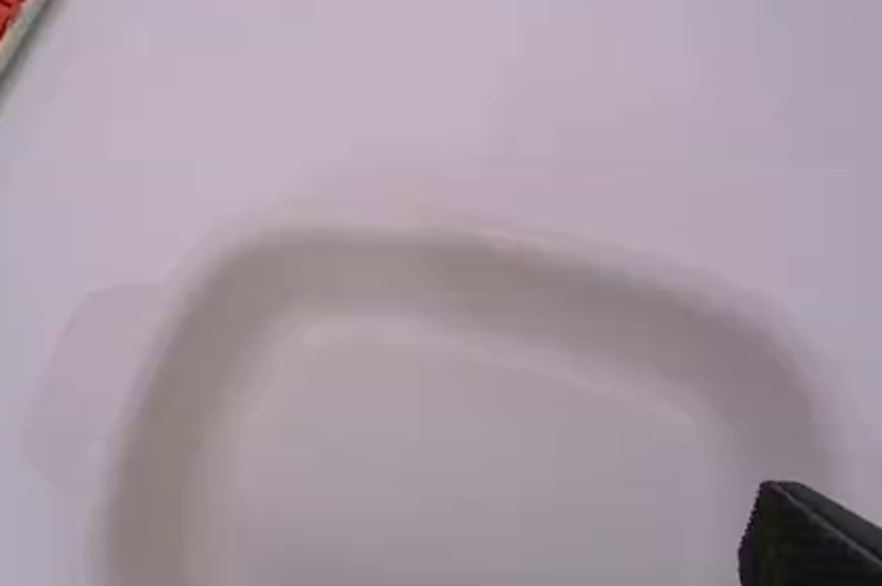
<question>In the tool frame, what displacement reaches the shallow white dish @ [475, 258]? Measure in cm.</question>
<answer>The gripper should go 4 centimeters right, 4 centimeters down and 15 centimeters forward.</answer>
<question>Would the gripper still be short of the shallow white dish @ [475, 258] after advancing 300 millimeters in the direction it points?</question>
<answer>No.</answer>
